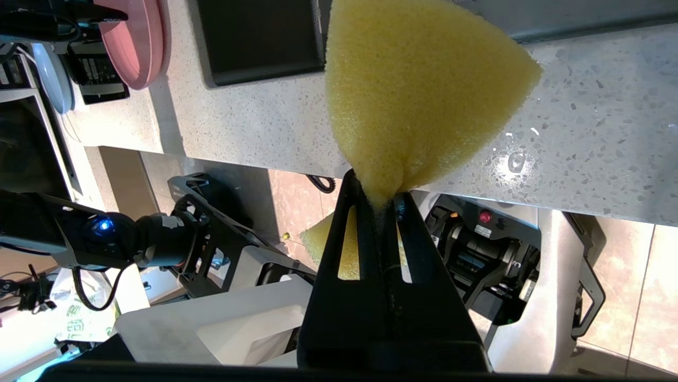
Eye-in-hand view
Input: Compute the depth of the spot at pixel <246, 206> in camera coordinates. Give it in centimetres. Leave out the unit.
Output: 220.3
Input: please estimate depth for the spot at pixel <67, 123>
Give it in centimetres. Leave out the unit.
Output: 105.0
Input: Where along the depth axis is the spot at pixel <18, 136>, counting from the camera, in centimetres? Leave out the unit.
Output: 111.5
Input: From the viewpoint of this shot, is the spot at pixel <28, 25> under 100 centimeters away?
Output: Yes
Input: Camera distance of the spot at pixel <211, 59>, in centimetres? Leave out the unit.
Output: 45.2
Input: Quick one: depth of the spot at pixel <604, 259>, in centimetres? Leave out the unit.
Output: 94.4
